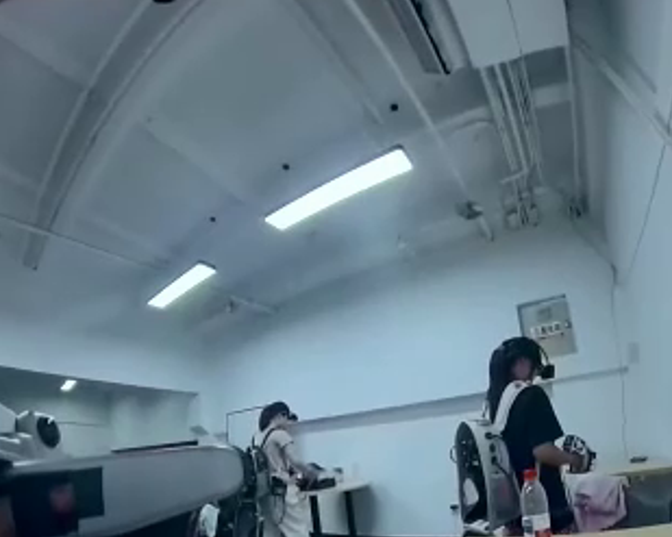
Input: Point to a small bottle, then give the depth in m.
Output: (x=536, y=511), 0.48m
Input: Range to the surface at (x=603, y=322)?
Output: 2.19m.
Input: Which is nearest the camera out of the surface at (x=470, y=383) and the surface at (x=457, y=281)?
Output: The surface at (x=470, y=383).
